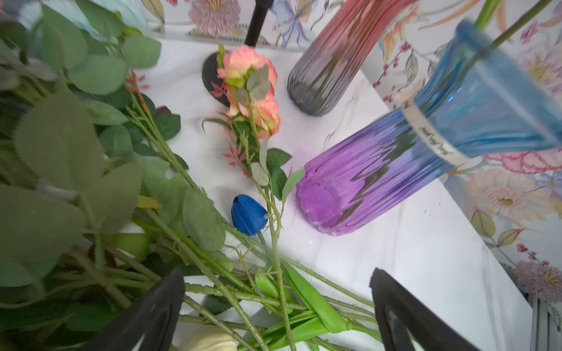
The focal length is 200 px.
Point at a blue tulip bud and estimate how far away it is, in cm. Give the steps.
Position in the image: (247, 214)
Endpoints: (232, 205), (265, 227)
Size in the image = sqrt((265 - 232)^2 + (227 - 205)^2) = 40 px
Real size ≈ 4.1 cm
Distance from the camera = focal length * real size / size in the image = 200 * 4.1 / 40 = 20.5 cm
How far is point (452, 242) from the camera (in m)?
0.40
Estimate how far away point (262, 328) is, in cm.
18.1
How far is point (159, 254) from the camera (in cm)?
16.3
